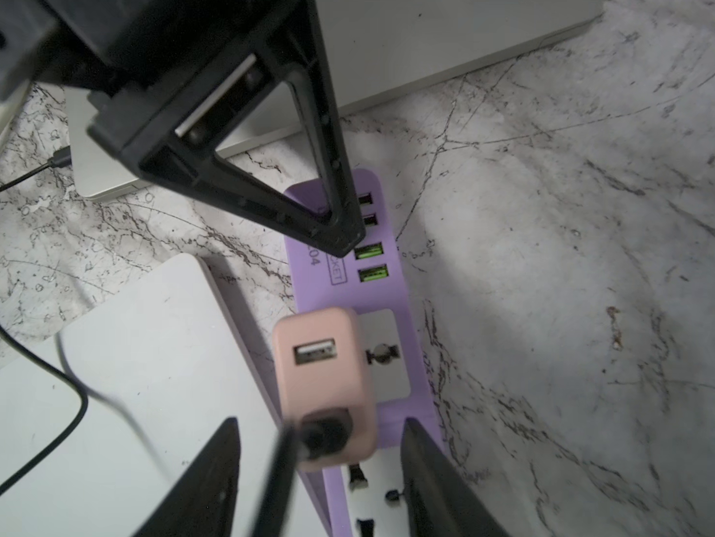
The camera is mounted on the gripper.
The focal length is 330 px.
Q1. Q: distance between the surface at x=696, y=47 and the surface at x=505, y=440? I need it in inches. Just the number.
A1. 8.6

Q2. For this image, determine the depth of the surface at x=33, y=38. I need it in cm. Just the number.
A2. 5.1

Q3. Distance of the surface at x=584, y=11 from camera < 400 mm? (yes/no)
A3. Yes.

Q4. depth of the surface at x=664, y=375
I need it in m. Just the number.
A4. 0.170

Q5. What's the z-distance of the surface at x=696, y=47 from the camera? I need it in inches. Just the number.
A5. 7.6

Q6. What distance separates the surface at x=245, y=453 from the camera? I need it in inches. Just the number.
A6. 5.9

